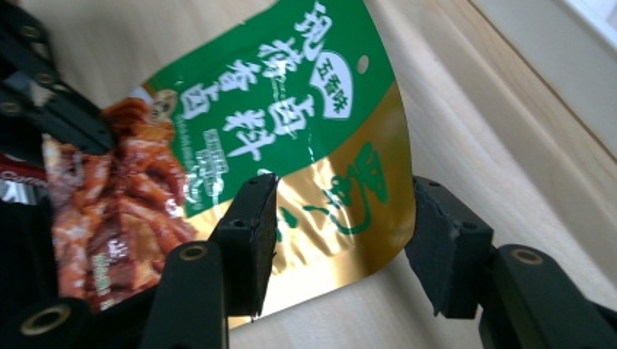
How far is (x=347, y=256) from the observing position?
144 mm

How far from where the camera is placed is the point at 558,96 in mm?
138

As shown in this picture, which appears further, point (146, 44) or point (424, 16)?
point (146, 44)

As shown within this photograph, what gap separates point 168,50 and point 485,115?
20.2cm

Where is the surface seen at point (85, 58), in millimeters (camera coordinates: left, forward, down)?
(172, 243, -89)

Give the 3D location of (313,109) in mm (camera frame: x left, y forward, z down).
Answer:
(-3, 163, -33)

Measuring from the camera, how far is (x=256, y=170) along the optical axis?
164 millimetres

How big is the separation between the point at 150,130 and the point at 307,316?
0.139m

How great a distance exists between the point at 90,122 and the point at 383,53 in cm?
16.7

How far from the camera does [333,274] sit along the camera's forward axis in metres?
0.145

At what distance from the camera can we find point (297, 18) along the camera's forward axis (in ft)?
0.587

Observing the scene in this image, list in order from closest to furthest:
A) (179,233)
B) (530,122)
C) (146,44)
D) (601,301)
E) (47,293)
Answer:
1. (601,301)
2. (530,122)
3. (179,233)
4. (146,44)
5. (47,293)

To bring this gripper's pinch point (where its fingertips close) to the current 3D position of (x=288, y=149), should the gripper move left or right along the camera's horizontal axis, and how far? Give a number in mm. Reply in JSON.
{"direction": "left", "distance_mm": 19}

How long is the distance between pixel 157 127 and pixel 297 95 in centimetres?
8.7

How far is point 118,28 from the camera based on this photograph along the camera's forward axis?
0.240m

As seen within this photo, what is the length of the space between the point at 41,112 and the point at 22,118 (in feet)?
0.035

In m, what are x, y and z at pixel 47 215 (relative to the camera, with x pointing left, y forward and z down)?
(0.252, 0.303, 0.040)

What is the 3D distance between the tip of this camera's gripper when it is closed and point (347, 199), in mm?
38

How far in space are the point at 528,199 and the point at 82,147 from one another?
0.771 feet

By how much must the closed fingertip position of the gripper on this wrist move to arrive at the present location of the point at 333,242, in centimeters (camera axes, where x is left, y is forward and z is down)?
(-0.3, 3.5, 2.5)

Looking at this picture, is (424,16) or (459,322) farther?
(424,16)

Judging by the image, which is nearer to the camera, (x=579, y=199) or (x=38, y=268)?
(x=579, y=199)

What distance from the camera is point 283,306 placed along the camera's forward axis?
15.0 cm

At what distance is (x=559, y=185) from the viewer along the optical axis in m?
0.131

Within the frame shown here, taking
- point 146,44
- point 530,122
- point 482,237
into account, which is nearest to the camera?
point 482,237

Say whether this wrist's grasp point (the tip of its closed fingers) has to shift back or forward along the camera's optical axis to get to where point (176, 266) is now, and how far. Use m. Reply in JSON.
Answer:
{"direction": "back", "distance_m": 0.049}

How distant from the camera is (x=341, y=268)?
144 mm
